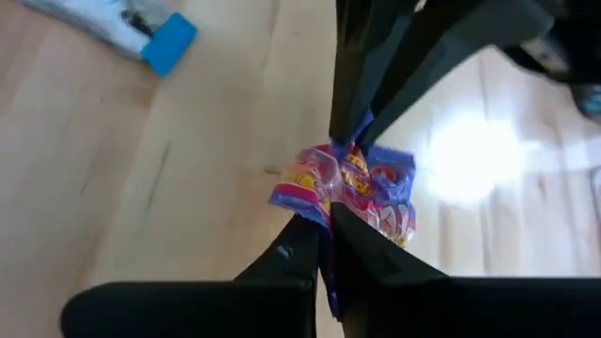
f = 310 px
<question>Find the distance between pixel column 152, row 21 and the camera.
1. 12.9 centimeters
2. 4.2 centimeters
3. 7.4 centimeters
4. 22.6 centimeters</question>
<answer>1.</answer>
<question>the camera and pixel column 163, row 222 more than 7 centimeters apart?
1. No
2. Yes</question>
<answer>2.</answer>
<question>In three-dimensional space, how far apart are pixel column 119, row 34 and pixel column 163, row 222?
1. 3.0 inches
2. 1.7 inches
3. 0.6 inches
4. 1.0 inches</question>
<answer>1.</answer>
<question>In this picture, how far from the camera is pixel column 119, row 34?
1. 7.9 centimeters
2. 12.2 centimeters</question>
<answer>2.</answer>
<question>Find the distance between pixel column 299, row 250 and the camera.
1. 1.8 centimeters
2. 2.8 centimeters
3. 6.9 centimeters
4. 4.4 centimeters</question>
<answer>3.</answer>
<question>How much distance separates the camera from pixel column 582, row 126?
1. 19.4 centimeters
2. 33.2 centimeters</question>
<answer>2.</answer>
